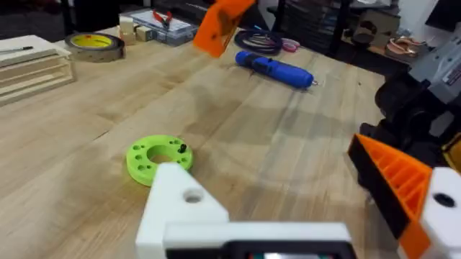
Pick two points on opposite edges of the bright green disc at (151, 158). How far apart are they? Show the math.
True span ~ 7.8 cm
Edges: (128, 169), (181, 146)
Apparent span = sqrt((181 - 128)**2 + (169 - 146)**2) = 58 px
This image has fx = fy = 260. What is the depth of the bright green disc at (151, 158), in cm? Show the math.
Depth = focal length * true span / apparent span = 260 * 7.8 / 58 = 35.0 cm
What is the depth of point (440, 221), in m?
0.10
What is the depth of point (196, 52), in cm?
70.9
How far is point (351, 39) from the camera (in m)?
1.64
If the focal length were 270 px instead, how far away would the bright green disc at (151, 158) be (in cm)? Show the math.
Depth = focal length * true span / apparent span = 270 * 7.8 / 58 = 36.3 cm
